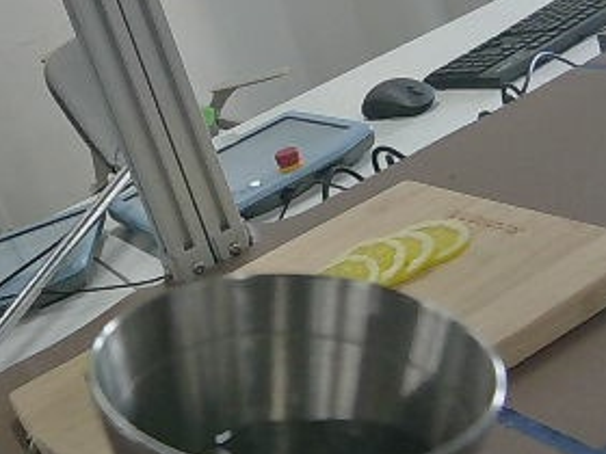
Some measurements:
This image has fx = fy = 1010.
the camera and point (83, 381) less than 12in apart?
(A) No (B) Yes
A
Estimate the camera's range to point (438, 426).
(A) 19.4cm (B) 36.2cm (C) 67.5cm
A
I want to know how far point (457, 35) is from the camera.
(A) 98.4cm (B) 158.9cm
B
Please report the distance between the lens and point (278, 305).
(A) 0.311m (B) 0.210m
B
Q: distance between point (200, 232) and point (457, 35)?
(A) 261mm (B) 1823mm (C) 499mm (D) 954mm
D
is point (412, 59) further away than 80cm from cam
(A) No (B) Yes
B
